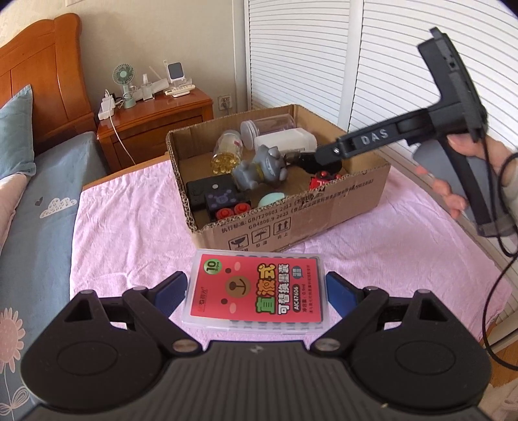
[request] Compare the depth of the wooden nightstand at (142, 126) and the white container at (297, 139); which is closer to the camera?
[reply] the white container
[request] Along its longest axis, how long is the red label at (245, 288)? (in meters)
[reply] 0.074 m
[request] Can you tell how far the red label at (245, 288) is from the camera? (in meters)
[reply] 0.139 m
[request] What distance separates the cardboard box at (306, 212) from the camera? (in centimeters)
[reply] 24.9 cm
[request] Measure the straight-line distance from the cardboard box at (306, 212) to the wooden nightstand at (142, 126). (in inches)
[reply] 31.4 in
